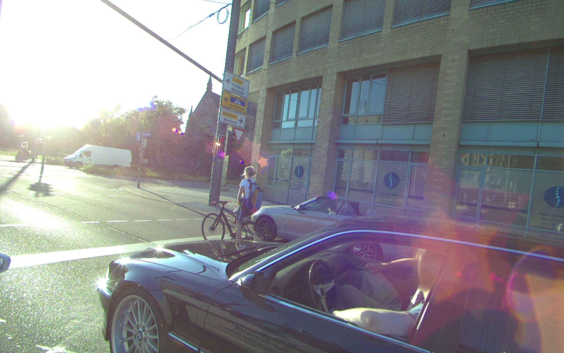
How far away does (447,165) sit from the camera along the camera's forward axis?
35.5 feet

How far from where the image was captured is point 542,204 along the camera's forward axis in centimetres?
981

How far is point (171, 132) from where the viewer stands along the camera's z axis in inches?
2025

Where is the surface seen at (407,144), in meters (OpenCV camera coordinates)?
(5.26, -1.63, 12.22)

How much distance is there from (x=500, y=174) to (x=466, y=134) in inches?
73.2

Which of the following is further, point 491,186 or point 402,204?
point 402,204

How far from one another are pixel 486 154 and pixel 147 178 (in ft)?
93.7

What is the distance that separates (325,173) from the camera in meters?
14.4

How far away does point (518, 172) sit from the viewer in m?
10.2

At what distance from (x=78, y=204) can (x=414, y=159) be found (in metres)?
14.9

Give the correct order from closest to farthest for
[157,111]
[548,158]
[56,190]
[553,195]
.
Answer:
1. [553,195]
2. [548,158]
3. [56,190]
4. [157,111]

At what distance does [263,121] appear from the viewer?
1838 centimetres

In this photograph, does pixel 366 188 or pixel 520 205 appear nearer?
pixel 520 205

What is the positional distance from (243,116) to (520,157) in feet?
37.6

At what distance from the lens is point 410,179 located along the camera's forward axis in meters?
12.3

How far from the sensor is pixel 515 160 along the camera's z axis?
1162 cm

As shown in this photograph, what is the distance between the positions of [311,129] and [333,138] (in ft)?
6.80

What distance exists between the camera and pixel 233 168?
3011 inches

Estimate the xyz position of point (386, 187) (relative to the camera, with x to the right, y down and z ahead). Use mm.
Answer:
(4629, 126, 13010)

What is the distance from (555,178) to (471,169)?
2375 mm

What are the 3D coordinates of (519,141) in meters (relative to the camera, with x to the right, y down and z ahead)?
(8.25, -1.43, 10.13)

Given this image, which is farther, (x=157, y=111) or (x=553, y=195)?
(x=157, y=111)

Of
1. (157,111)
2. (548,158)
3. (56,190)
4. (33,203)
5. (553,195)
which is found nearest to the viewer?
(33,203)
